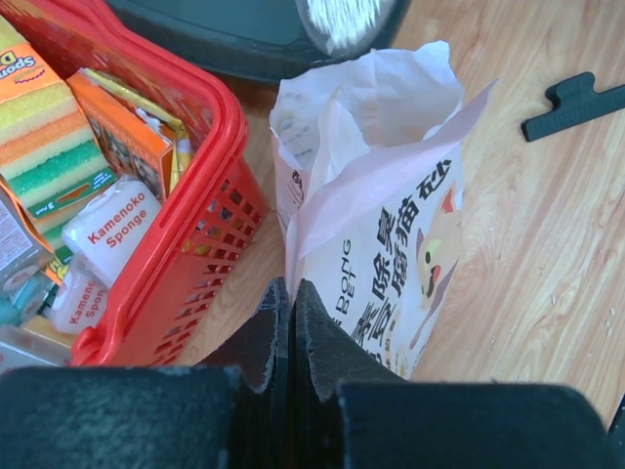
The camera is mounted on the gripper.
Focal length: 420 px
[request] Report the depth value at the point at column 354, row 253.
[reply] Approximately 7.4 in
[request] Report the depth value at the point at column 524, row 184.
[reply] Approximately 16.3 in
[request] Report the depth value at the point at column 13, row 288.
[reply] Approximately 14.6 in
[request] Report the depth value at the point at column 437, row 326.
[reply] Approximately 16.2 in
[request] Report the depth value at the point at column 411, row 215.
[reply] Approximately 9.3 in
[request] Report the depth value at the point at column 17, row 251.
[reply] Approximately 14.1 in
